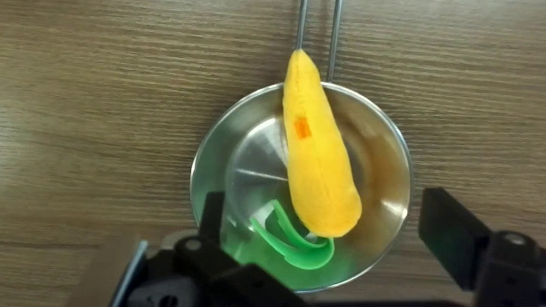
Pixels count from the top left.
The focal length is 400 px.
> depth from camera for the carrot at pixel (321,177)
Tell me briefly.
9.0 in or so.
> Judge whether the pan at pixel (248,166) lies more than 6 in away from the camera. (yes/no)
yes
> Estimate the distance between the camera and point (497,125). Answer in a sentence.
The depth is 10.8 in.
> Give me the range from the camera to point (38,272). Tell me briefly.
Depth: 11.7 in.
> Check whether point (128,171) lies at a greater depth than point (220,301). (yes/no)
yes
